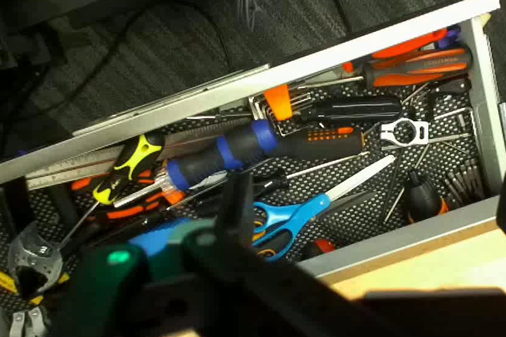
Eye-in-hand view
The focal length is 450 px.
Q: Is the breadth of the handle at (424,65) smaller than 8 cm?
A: yes
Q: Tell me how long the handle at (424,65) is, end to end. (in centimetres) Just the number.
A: 11.9
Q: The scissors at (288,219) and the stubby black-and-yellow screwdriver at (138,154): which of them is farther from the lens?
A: scissors
